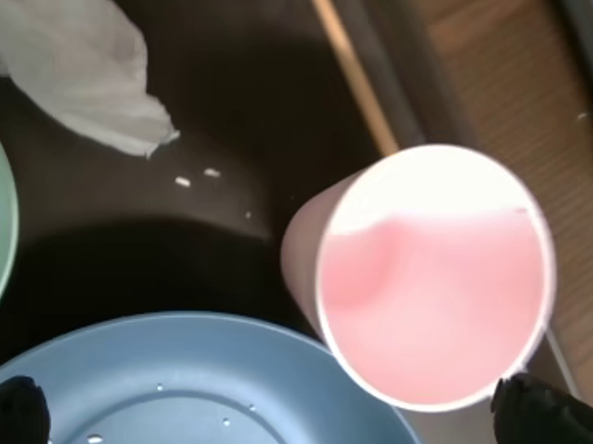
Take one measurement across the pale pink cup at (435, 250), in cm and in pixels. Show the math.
Real span ≈ 7.6 cm
Opposite edges: (435, 145), (435, 411)
Span in pixels = 411 − 145 = 266 px
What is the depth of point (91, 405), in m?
0.208
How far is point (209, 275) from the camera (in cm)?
22.3
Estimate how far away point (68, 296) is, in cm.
21.1
